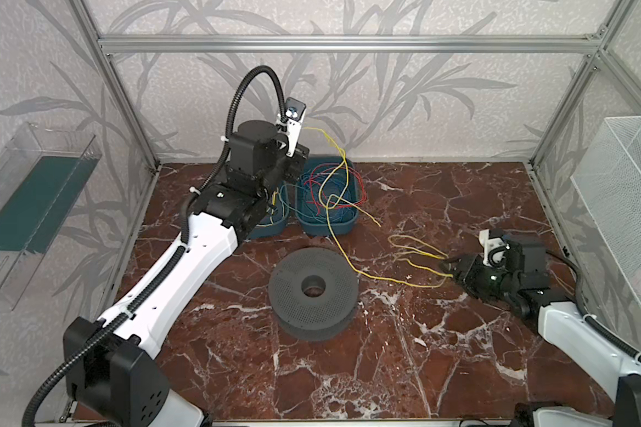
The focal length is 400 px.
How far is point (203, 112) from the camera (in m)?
1.145
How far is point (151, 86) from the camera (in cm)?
107.8
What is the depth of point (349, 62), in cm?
103.6
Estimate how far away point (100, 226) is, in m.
1.013
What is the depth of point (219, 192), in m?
0.566
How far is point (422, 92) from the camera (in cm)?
110.5
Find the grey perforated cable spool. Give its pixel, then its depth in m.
(313, 291), 0.959 m
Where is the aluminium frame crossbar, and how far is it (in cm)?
(111, 44), 95.3 cm
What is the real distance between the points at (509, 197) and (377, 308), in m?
0.528
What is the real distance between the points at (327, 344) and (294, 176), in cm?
39.9
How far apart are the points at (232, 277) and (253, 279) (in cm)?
5.2
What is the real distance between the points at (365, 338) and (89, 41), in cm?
92.5
